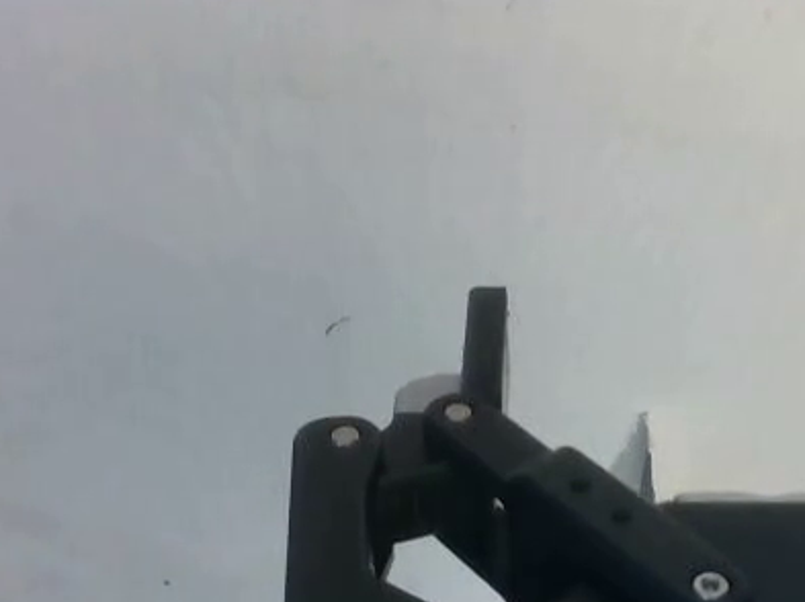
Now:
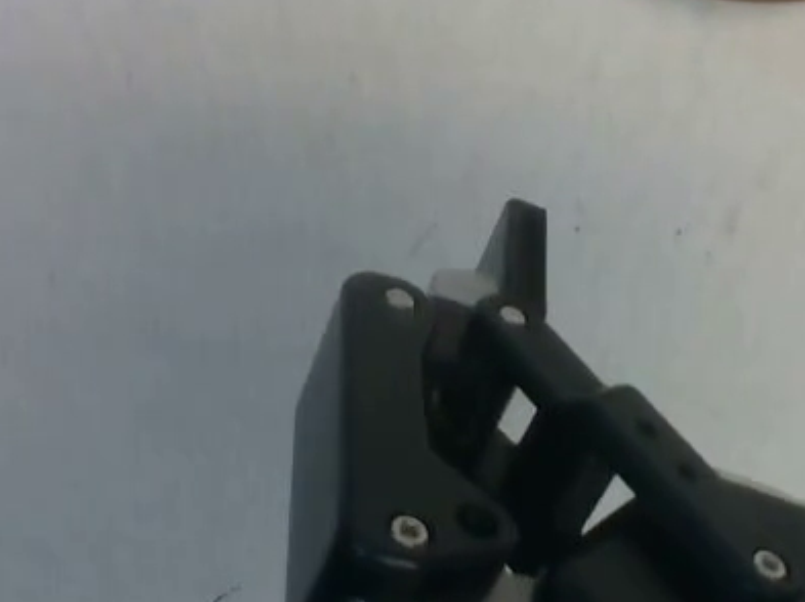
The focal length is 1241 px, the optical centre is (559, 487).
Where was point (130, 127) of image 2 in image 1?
out of view
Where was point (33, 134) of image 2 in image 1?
out of view
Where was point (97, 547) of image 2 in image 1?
[231, 275]
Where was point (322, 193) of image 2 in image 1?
out of view
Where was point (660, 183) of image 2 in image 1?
out of view
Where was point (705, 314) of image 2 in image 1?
[761, 69]
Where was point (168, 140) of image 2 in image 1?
out of view
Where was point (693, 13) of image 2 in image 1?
out of view
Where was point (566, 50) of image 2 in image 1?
out of view
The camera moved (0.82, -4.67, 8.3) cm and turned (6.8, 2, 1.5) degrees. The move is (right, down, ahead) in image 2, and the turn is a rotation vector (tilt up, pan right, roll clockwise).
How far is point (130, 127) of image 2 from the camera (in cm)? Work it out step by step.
Match in image 1: out of view, so can't triangulate
Depth by eye ≈ 37.3 cm
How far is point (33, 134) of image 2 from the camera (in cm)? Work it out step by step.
Match in image 1: out of view, so can't triangulate
Depth by eye ≈ 37.2 cm
